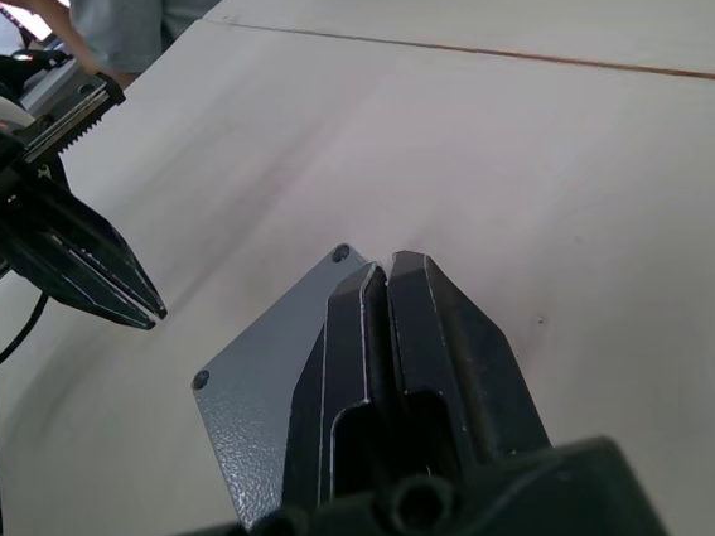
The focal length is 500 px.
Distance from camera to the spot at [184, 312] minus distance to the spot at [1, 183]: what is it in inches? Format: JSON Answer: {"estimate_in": 2.9}
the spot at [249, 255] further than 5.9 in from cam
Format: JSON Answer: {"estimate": true}
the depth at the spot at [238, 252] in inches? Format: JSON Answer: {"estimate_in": 10.2}
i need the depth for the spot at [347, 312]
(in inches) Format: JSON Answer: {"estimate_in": 3.0}
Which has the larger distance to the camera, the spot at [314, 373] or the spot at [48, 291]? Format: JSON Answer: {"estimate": "spot at [48, 291]"}
